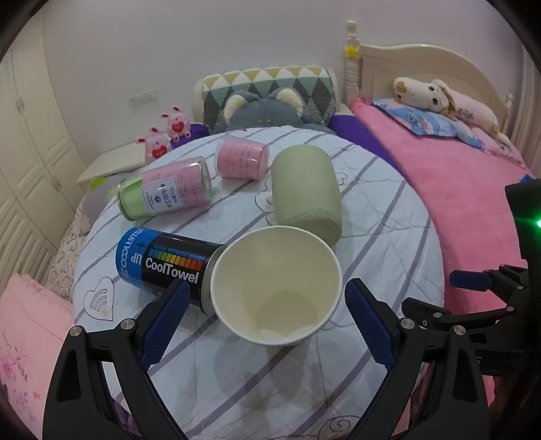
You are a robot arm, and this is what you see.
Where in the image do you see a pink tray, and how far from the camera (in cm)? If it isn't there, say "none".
none
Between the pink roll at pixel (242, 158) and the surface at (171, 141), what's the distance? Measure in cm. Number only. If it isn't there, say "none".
72.1
